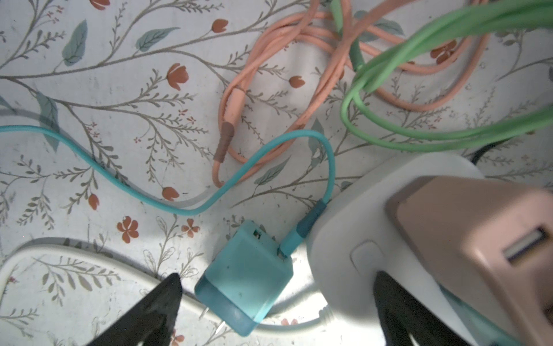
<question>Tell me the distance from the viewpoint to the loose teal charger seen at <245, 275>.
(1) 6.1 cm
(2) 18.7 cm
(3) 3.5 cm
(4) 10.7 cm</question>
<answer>(4) 10.7 cm</answer>
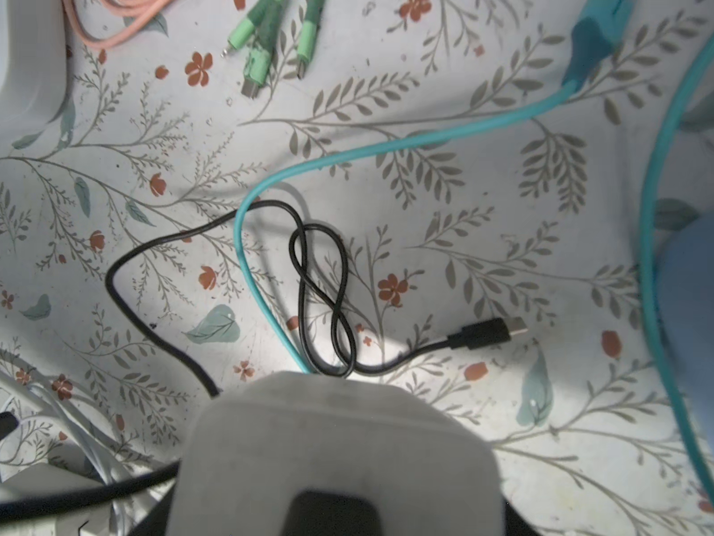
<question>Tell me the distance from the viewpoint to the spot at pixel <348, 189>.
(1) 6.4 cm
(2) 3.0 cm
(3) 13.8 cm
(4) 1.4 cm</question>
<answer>(3) 13.8 cm</answer>
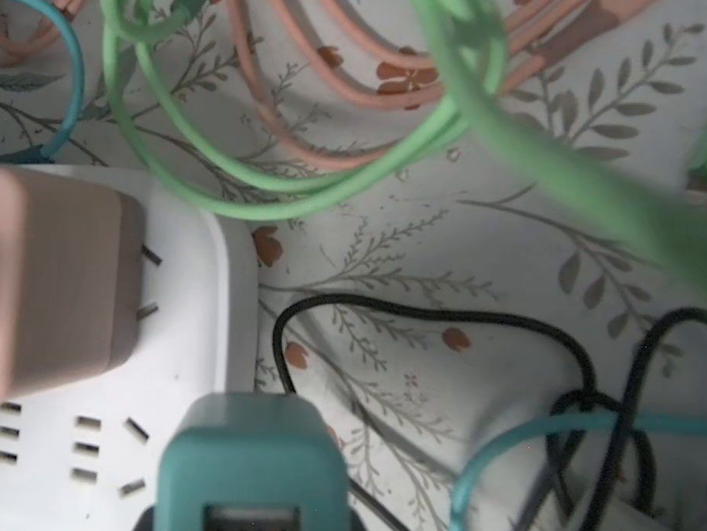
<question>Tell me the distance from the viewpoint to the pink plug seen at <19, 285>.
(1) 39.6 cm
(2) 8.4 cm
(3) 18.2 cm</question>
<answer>(2) 8.4 cm</answer>
